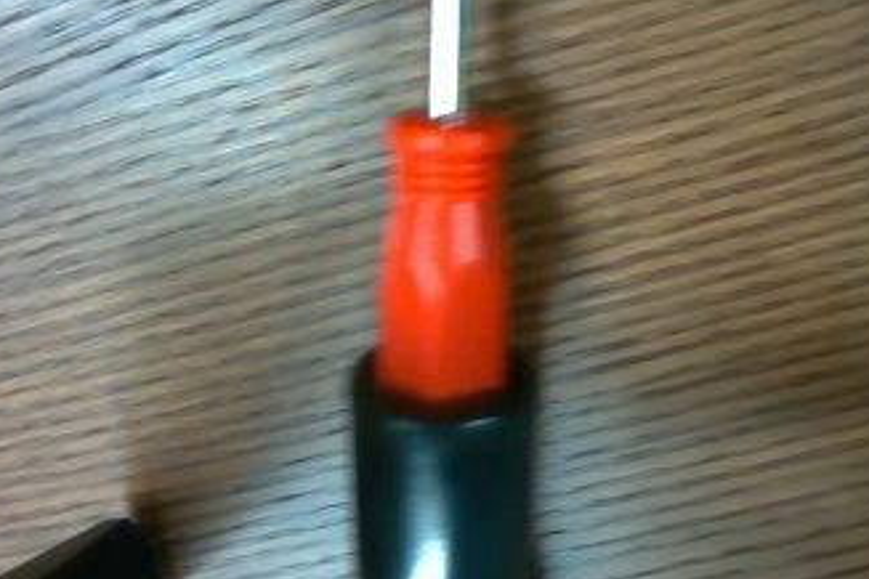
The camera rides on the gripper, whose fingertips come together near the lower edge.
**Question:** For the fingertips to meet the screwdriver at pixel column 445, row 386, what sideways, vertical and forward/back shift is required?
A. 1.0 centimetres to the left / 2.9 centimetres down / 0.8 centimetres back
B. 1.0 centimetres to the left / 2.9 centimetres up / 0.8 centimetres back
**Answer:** B

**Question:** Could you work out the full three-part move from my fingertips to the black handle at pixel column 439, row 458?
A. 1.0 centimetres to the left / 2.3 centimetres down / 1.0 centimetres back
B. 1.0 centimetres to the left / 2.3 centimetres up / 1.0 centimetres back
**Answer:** B

